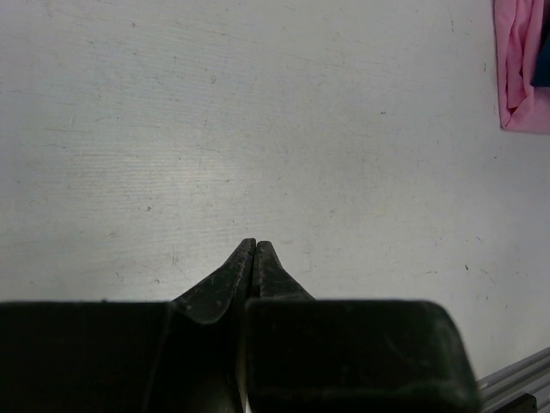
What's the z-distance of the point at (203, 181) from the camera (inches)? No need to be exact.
11 in or so.
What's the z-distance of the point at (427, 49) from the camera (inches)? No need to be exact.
16 in or so.
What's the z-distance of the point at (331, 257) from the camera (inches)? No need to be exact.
13 in or so.
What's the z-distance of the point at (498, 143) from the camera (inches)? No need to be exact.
19 in or so.
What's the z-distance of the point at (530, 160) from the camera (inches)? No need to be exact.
20 in or so.
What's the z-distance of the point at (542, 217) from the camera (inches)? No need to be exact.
21 in or so.
